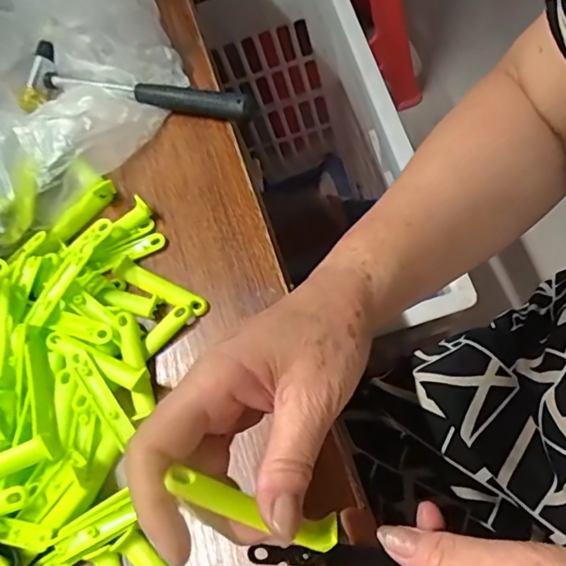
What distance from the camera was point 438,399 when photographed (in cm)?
44.7

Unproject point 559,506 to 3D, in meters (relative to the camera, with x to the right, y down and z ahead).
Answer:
(0.207, 0.166, 0.351)

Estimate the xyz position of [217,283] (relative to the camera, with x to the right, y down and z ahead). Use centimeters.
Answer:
(-4.4, 0.4, 39.7)

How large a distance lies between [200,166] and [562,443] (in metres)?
0.347

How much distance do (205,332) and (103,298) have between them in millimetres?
79

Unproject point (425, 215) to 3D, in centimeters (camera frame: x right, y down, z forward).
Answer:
(8.0, -3.5, 29.7)

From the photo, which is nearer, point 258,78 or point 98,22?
point 98,22

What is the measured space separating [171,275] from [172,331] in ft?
0.146

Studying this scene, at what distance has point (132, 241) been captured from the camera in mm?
432

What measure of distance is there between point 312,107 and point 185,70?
596 mm

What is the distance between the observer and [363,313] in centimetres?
25.4

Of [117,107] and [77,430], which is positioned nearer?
[77,430]

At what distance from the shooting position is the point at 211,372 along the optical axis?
0.743 ft

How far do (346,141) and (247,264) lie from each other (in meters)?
0.823

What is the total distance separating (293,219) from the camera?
3.886 feet

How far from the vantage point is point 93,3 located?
470mm

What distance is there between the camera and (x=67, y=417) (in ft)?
1.168

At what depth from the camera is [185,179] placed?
455 mm

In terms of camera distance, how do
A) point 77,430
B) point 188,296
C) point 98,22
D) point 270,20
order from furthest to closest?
point 270,20 → point 98,22 → point 188,296 → point 77,430

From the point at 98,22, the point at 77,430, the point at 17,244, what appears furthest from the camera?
the point at 98,22

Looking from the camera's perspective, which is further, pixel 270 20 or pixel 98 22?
pixel 270 20

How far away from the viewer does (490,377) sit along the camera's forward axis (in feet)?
1.410

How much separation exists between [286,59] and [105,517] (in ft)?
2.750
